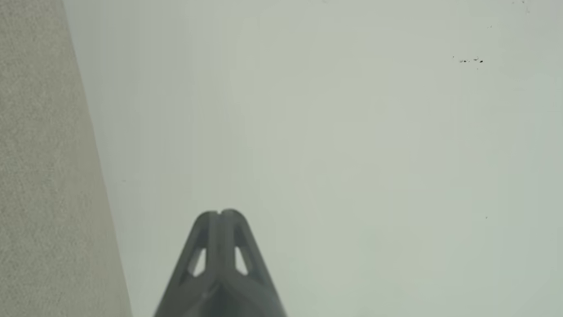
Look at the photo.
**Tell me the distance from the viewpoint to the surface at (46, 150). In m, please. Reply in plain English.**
0.265 m.

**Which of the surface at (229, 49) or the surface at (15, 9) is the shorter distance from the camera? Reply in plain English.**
The surface at (15, 9), by the look of it.

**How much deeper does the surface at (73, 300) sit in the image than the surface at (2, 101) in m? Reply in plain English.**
I'd say 0.086 m.

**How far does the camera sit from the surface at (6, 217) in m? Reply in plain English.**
It's about 0.214 m away.

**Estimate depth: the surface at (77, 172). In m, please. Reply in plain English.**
Looks like 0.315 m.

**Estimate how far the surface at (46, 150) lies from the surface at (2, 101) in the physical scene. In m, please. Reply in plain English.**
I'd say 0.057 m.

